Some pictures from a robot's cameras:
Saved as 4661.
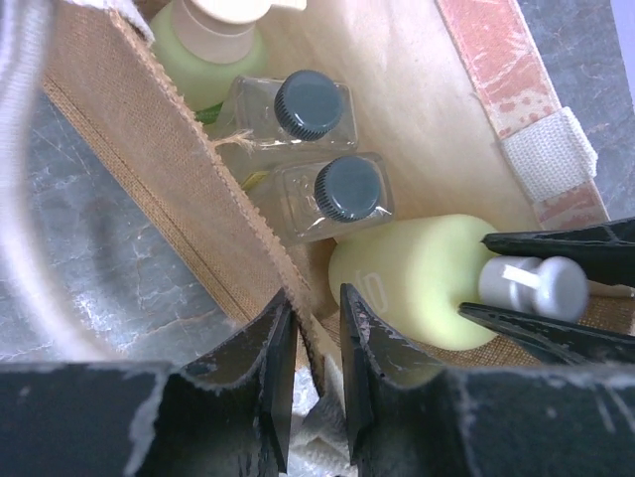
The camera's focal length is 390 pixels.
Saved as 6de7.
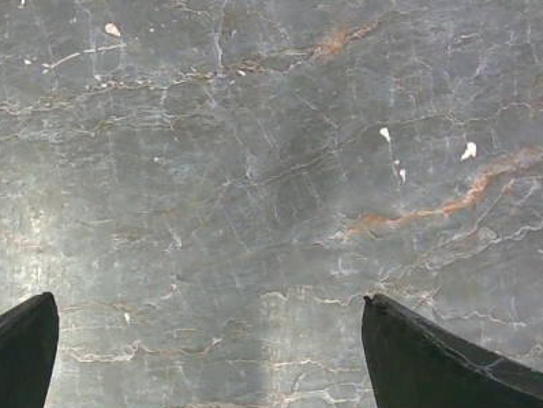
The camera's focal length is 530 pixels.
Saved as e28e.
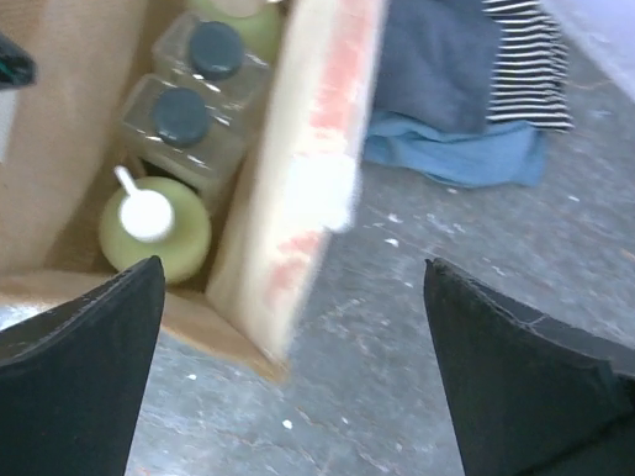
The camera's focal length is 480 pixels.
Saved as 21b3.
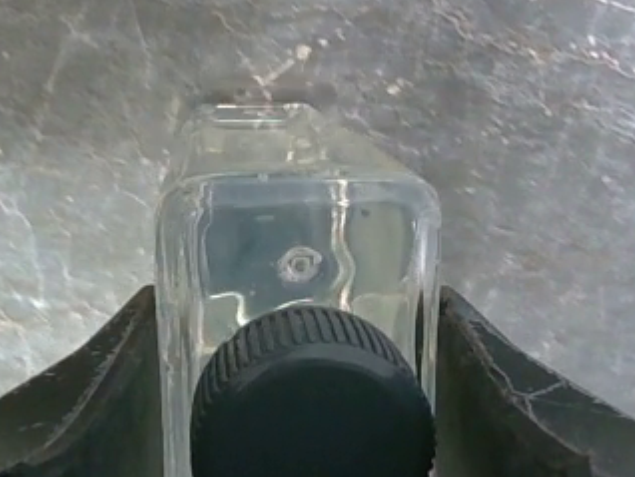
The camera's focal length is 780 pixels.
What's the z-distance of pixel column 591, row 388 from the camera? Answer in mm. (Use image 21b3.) 337 mm
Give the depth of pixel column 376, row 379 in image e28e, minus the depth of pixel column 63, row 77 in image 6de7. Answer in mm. 181 mm
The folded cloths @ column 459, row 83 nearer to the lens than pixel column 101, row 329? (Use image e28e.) no
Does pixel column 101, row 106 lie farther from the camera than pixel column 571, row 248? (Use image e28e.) no
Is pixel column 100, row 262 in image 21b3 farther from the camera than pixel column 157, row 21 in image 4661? yes
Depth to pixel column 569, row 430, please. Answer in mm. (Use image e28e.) 74 mm
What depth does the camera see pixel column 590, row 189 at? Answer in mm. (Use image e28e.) 560 mm
